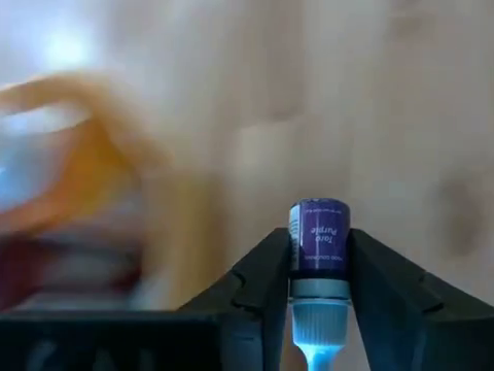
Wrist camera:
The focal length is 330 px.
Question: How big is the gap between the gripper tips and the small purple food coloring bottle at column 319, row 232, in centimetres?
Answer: Roughly 1.7cm.

